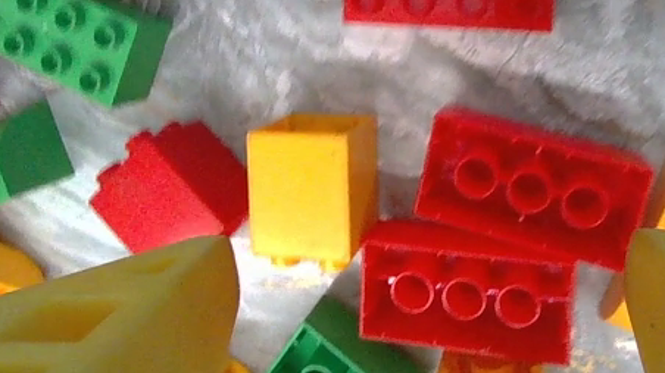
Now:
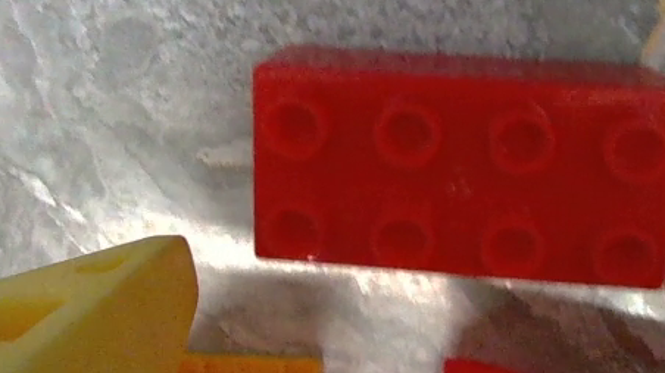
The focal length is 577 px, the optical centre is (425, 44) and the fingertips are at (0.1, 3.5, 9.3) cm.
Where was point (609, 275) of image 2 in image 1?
[521, 24]
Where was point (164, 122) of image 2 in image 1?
out of view
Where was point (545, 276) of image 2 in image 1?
[489, 26]
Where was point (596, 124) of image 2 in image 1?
out of view
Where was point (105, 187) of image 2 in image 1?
[261, 15]
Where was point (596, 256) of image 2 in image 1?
[513, 12]
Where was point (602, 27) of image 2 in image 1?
out of view
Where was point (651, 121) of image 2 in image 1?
out of view
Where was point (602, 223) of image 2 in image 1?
out of view
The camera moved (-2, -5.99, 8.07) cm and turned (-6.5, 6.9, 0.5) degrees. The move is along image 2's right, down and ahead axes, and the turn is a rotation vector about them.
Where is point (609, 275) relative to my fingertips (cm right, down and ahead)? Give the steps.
In image 1: (521, 24)
Lens distortion: small
Without the rotation = (521, 24) rotated by (6.5, -6.9, -0.5) degrees = (451, -42)
Disparity in y = -42 - 275 = -317 px
Pixels from centre = -42 - 44 = -86 px
Depth = (focal length * move down - pixels from centre * move ahead) / disparity = (577 * (-5.99) - (-86) * 8.07) / (-317) = (-3456.23 - (-694.02)) / (-317) = -2762.21 / (-317) = 8.7 cm
Right of the camera = (x - centre x) * depth / focal length = (609 - 425) * 8.7 / 577 = 2.8 cm
Down from the camera = (y - centre y) * depth / focal length = (275 - 44) * 8.7 / 577 = 3.5 cm
Offset = (right, down, depth) - fingertips = (2.8, 3.5, 8.7) - (0.1, 3.5, 9.3) = (2.7, 0.0, -0.6) cm
Between the fingers? maybe
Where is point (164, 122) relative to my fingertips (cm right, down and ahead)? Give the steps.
In image 1: out of view, so can't triangulate
Depth ≈ 10.7 cm
Right of the camera = (x - centre x) * depth / focal length = (164 - 425) * 10.7 / 577 = -4.8 cm
Down from the camera = (y - centre y) * depth / focal length = (122 - 44) * 10.7 / 577 = 1.4 cm
Offset = (right, down, depth) - fingertips = (-4.8, 1.4, 10.7) - (0.1, 3.5, 9.3) = (-4.9, -2.1, 1.4) cm
Between the fingers? no
